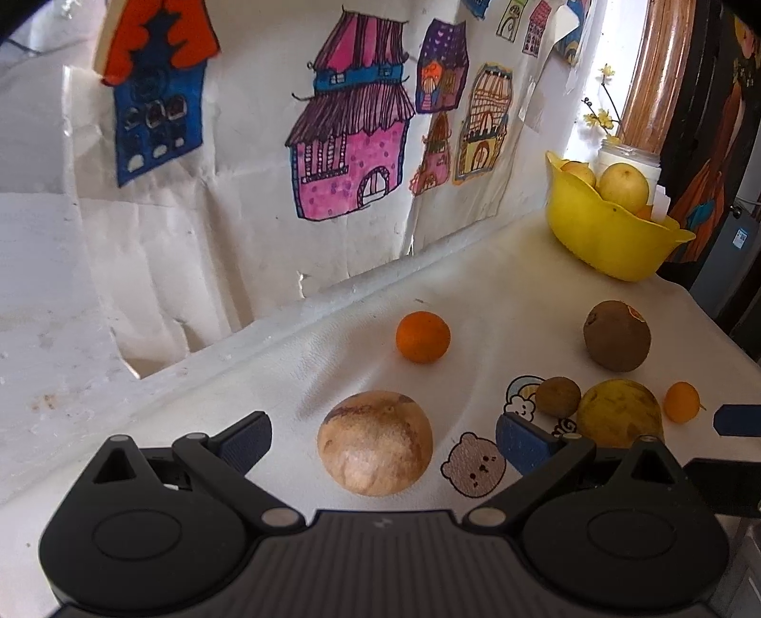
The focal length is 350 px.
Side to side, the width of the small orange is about 1.4 inches.
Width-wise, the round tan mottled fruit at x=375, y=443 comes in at 2.0 inches.
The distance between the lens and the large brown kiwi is 8.9 inches.
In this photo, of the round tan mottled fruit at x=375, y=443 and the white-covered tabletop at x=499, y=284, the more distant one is the white-covered tabletop.
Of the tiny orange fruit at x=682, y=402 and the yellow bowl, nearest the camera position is the tiny orange fruit.
